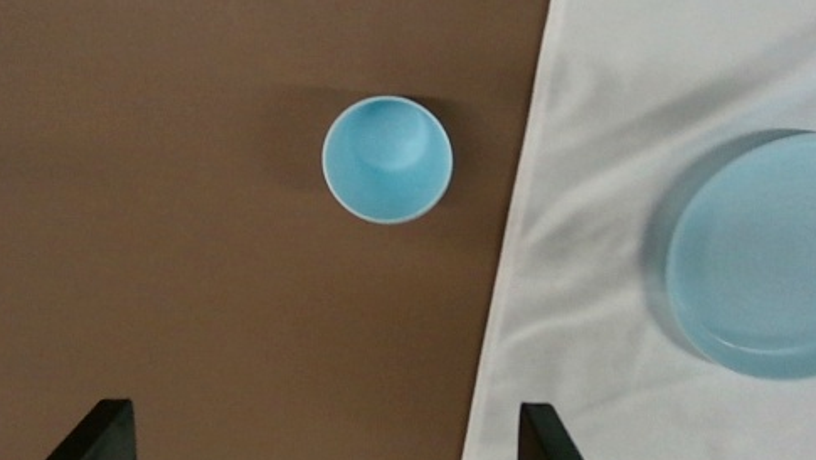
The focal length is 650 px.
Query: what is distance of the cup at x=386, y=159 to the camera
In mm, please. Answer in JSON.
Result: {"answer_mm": 463}
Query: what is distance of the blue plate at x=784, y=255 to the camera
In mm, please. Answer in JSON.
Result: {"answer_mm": 465}
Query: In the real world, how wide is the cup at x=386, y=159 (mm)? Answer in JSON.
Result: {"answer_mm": 86}
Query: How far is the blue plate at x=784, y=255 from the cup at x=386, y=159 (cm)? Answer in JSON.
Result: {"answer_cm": 29.5}
